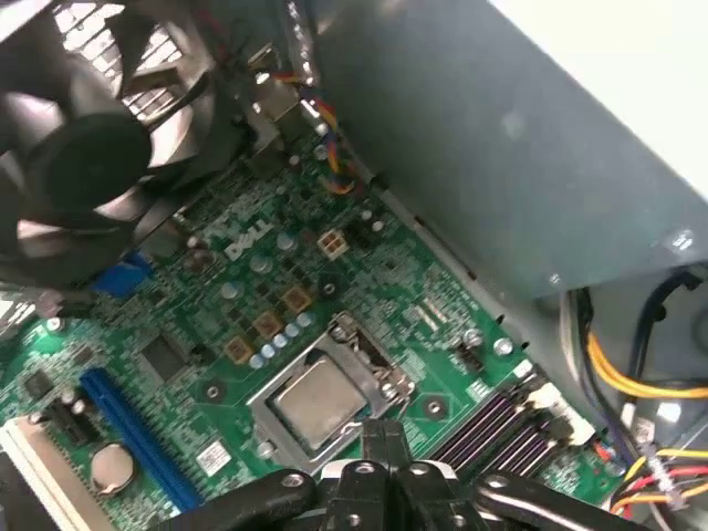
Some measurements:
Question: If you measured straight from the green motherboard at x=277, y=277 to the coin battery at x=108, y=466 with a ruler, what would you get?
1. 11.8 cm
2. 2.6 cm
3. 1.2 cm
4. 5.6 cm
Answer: 1. 11.8 cm

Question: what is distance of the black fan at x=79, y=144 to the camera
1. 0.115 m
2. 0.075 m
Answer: 1. 0.115 m

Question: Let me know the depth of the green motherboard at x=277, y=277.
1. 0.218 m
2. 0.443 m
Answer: 1. 0.218 m

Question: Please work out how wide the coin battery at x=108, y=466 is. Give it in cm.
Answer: 2.2 cm

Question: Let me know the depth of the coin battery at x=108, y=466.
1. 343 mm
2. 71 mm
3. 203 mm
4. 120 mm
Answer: 3. 203 mm

